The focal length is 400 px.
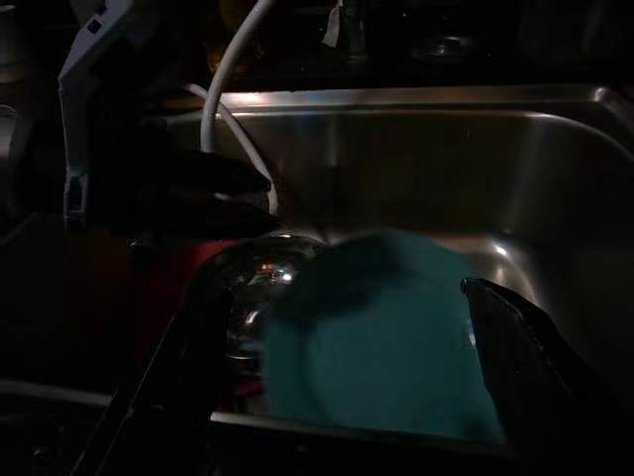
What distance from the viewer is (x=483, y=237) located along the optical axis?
1.503ft

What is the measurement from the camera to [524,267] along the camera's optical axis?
43.8 centimetres

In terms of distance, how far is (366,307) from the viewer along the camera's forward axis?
311mm

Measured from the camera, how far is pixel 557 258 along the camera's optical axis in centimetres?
40.4

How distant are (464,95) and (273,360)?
0.985 ft

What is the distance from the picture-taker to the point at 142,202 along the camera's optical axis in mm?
200

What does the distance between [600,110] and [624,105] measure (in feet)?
0.056

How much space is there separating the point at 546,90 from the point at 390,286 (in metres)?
0.251

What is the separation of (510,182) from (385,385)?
26.2 centimetres

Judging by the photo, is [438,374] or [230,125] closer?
[438,374]

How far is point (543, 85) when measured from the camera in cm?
38.9

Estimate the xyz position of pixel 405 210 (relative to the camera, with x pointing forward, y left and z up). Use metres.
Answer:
(0.457, -0.102, 0.024)

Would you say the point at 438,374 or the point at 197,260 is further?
the point at 197,260

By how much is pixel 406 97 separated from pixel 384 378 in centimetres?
26.4

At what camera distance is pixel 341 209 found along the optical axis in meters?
0.471

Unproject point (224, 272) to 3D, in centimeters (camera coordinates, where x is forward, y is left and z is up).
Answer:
(42.7, 9.7, -4.3)

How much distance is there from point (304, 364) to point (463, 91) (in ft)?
0.966

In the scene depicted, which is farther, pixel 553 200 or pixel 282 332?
pixel 553 200

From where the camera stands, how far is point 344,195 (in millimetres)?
459

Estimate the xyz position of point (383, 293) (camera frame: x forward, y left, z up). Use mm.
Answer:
(317, -54, -49)

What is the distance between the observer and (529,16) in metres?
0.431
